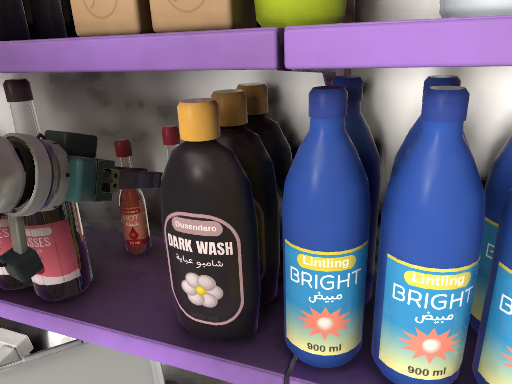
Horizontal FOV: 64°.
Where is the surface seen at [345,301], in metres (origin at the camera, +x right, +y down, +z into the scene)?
(0.076, 0.093, 0.347)

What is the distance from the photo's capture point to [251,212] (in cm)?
36.9

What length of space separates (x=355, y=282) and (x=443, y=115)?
0.152 m

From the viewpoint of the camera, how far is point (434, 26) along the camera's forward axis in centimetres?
23.3

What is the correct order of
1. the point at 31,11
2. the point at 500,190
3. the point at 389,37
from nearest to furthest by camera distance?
1. the point at 389,37
2. the point at 500,190
3. the point at 31,11

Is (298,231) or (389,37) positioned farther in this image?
(298,231)

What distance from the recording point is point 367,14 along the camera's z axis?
17.42 inches

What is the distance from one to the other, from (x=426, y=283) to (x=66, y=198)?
30.5 centimetres

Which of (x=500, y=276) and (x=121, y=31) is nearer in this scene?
(x=500, y=276)

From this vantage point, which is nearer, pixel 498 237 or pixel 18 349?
pixel 498 237

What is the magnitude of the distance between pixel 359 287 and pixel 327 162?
0.116m

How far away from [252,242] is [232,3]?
0.659 ft

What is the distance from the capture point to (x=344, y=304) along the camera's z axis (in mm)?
348

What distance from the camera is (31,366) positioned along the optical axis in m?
0.525

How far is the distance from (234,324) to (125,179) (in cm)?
18.0

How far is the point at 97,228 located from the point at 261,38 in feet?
1.708

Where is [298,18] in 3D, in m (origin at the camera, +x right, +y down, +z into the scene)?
(0.029, -0.118, 0.277)

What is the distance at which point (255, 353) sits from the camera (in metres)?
0.399

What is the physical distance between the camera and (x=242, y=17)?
1.017 ft

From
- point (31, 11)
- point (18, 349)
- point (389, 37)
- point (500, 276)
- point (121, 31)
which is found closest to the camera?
point (389, 37)

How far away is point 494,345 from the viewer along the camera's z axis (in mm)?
318

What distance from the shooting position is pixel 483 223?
11.81 inches

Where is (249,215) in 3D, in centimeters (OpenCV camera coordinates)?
(-0.6, 2.1, 36.7)
